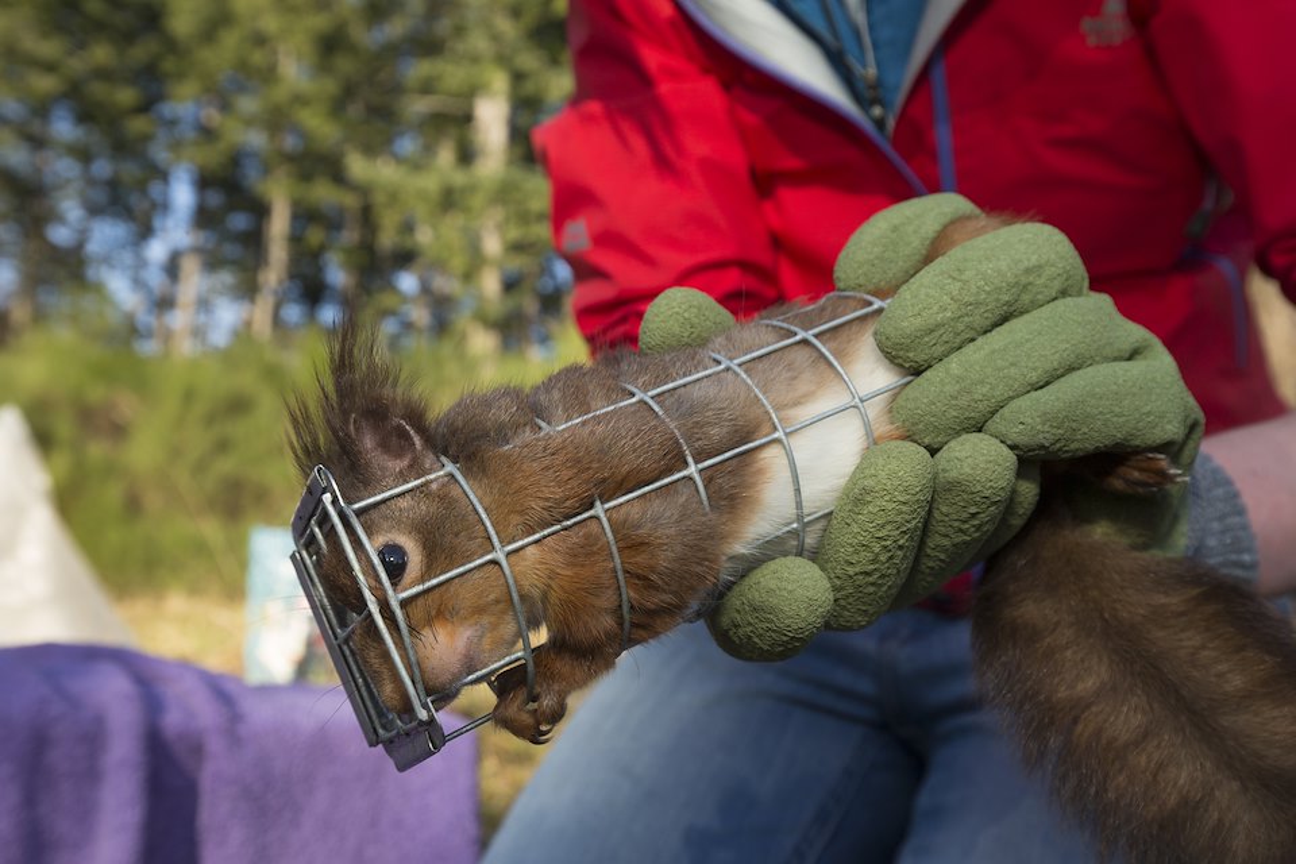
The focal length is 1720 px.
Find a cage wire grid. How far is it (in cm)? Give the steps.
Pixel: (394, 624)
Opposite edges: (330, 651), (880, 305)
Span in pixels = sqrt((880 - 330)^2 + (651 - 305)^2) = 650 px
True span: about 20.6 cm
Distance from the camera = focal length * true span / span in pixels = 1720 * 20.6 / 650 = 54.5 cm
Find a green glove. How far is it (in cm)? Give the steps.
Pixel: (969, 381)
Opposite edges: (714, 632), (1107, 300)
Span in pixels = sqrt((1107 - 714)^2 + (632 - 300)^2) = 514 px
True span: about 17.6 cm
Distance from the camera = focal length * true span / span in pixels = 1720 * 17.6 / 514 = 58.9 cm
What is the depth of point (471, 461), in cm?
56.8
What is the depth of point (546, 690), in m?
0.566
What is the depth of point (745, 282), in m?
0.775
